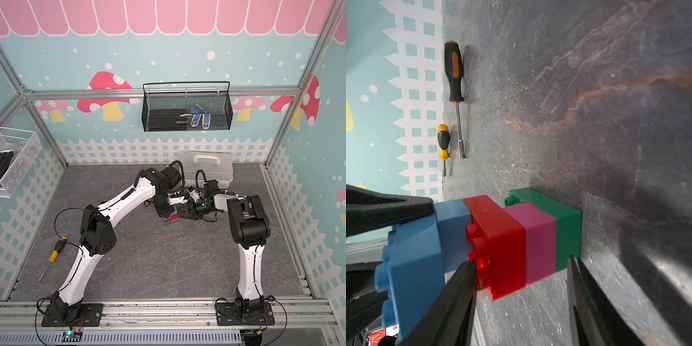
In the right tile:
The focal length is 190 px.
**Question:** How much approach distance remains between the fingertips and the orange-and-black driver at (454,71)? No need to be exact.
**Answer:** 0.31 m in the pointing direction.

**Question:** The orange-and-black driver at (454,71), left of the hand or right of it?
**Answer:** From what I can see, left.

